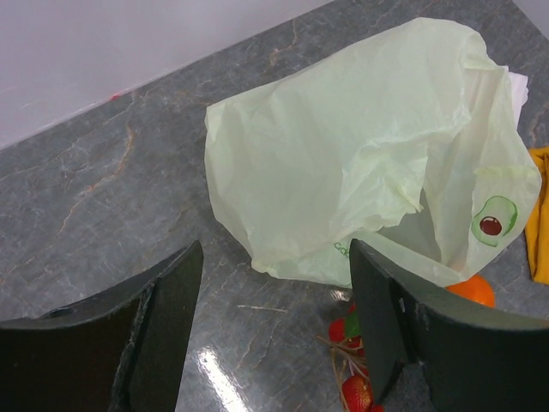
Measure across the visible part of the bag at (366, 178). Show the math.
True size ≈ 33.7 cm
Edges: (231, 233), (514, 120)
Apparent size = √((514 - 231)² + (233 - 120)²) = 305 px
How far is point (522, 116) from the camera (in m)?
0.589
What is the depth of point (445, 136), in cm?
31.6
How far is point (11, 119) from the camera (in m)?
0.460
